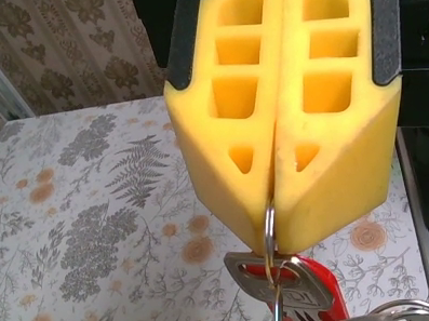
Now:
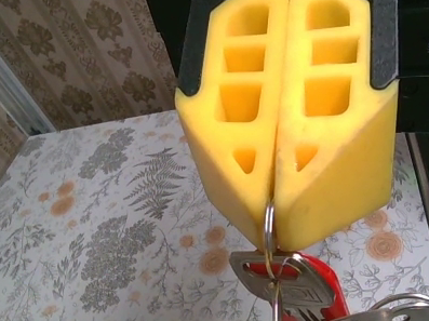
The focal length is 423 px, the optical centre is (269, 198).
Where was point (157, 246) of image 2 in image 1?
[139, 235]
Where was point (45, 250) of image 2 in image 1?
[24, 238]
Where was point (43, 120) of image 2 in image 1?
[22, 105]
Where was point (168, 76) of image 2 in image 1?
[151, 61]
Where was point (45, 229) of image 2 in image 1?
[24, 217]
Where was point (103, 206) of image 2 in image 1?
[83, 194]
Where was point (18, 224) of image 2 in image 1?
out of view
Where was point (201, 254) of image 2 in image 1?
[184, 243]
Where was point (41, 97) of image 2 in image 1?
[19, 81]
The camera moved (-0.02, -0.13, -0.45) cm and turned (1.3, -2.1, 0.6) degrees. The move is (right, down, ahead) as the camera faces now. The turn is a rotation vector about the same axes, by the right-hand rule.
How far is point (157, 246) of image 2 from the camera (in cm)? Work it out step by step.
In image 1: (139, 235)
Lens distortion: small
With the camera's turn undone = (139, 235) rotated by (-1.3, 2.1, -0.6) degrees = (156, 246)
Shift in x = 156 - 157 = -1 px, too small to triangulate
Estimated depth ≈ 55.8 cm
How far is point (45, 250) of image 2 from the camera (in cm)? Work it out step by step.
In image 1: (24, 238)
Lens distortion: small
With the camera's turn undone = (24, 238) rotated by (-1.3, 2.1, -0.6) degrees = (44, 249)
Shift in x = 44 - 45 = -1 px, too small to triangulate
Estimated depth ≈ 60.6 cm
